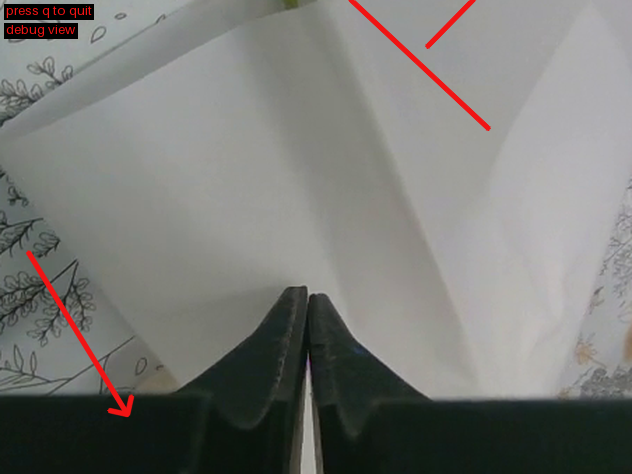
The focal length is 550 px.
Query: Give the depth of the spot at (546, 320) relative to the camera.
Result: 0.214 metres
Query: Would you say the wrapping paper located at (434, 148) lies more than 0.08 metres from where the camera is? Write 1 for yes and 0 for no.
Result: 1
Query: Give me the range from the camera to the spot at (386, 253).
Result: 0.185 metres
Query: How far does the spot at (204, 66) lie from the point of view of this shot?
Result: 0.167 metres
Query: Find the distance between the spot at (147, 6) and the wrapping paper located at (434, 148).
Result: 0.102 metres
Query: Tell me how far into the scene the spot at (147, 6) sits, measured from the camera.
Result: 0.170 metres
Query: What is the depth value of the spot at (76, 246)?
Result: 0.167 metres
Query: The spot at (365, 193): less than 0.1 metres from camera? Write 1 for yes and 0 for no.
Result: 0
